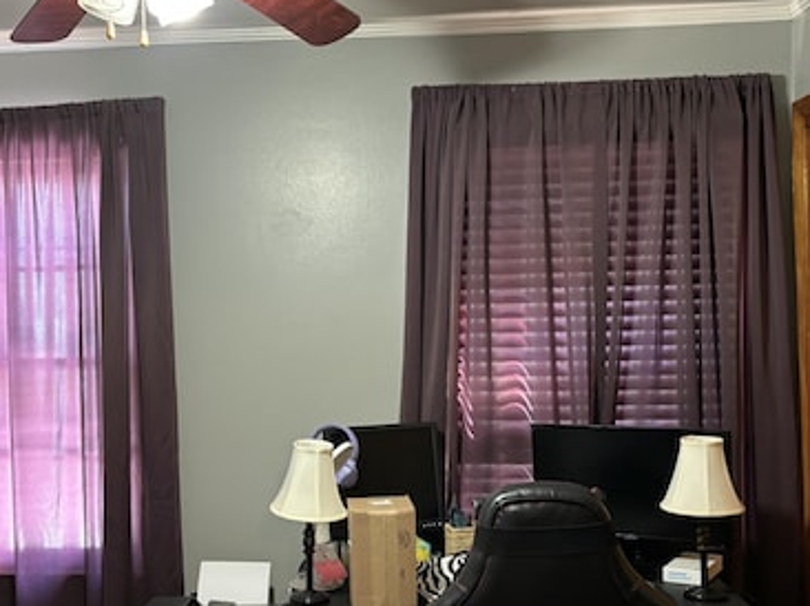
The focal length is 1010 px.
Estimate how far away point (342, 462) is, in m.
3.11
